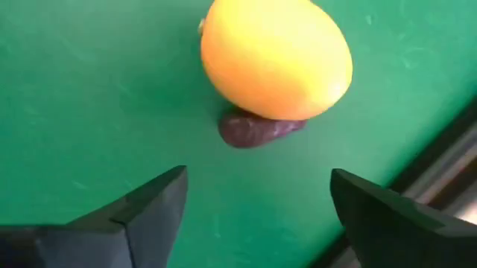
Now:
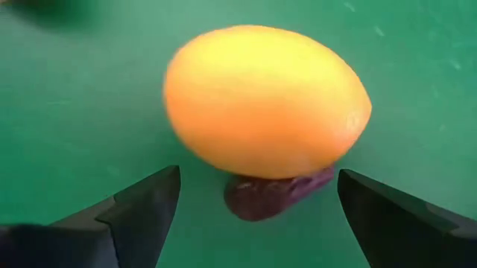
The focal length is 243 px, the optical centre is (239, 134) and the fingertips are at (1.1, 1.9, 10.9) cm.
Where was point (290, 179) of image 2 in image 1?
[274, 121]
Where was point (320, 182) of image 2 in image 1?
[294, 129]
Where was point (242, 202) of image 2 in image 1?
[236, 132]
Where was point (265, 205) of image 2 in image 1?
[252, 138]
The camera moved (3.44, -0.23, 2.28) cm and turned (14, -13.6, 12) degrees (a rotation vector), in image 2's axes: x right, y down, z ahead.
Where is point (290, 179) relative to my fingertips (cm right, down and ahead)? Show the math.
In image 1: (274, 121)
Lens distortion: small
Corrected for the turn = (274, 121) rotated by (-14, 13.6, -12) degrees = (340, 168)
Parallax in x = 340 - 290 = 50 px
Pixels from centre = 340 - 239 = 101 px
Depth = (focal length × move right - pixels from centre × move ahead) / parallax = (243 × 3.44 - 101 × 2.28) / 50 = (835.92 - 230.28) / 50 = 605.64 / 50 = 12.1 cm
Right of the camera = (x - centre x) × depth / focal length = (290 - 239) × 12.1 / 243 = 2.5 cm
Down from the camera = (y - centre y) × depth / focal length = (179 - 134) × 12.1 / 243 = 2.2 cm
From the fingertips = (right, down, depth) - fingertips = (2.5, 2.2, 12.1) - (1.1, 1.9, 10.9) = (1.4, 0.3, 1.2) cm
Between the fingers? maybe
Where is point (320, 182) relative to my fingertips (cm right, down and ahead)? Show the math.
In image 1: (294, 129)
Lens distortion: small
Corrected for the turn = (294, 129) rotated by (-14, 13.6, -12) degrees = (365, 172)
Parallax in x = 365 - 320 = 45 px
Pixels from centre = 365 - 239 = 126 px
Depth = (focal length × move right - pixels from centre × move ahead) / parallax = (243 × 3.44 - 126 × 2.28) / 45 = (835.92 - 287.28) / 45 = 548.64 / 45 = 12.2 cm
Right of the camera = (x - centre x) × depth / focal length = (320 - 239) × 12.2 / 243 = 4.1 cm
Down from the camera = (y - centre y) × depth / focal length = (182 - 134) × 12.2 / 243 = 2.4 cm
From the fingertips = (right, down, depth) - fingertips = (4.1, 2.4, 12.2) - (1.1, 1.9, 10.9) = (3.0, 0.5, 1.3) cm
Between the fingers? maybe
